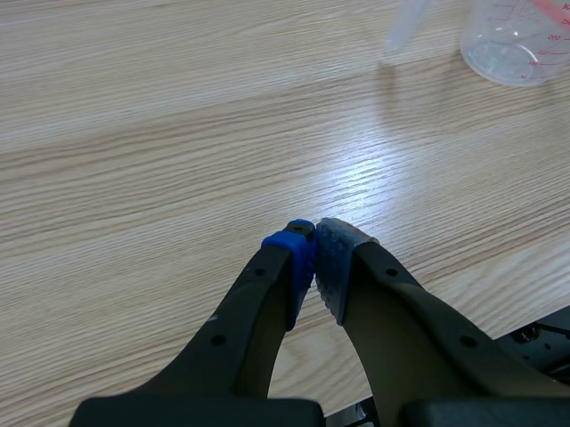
The image puts the empty measuring cup near (521, 40) at a depth of 224 millimeters.
Looking through the camera, pixel (436, 149) is about 230 millimeters away.
In the real scene, pixel (436, 149) and the empty measuring cup near (521, 40) are separated by 88 millimeters, point to point.
The distance separating pixel (94, 88) and pixel (104, 52) is roughly 40 millimeters.
